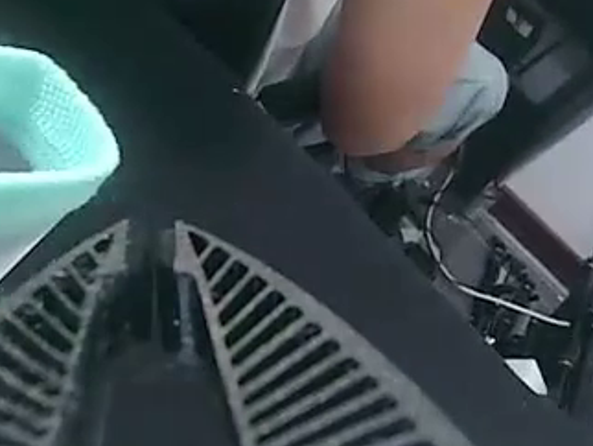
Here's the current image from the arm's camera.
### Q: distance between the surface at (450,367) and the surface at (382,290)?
51 millimeters.

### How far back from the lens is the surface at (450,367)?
440 millimeters.

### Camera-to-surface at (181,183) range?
406 millimeters.

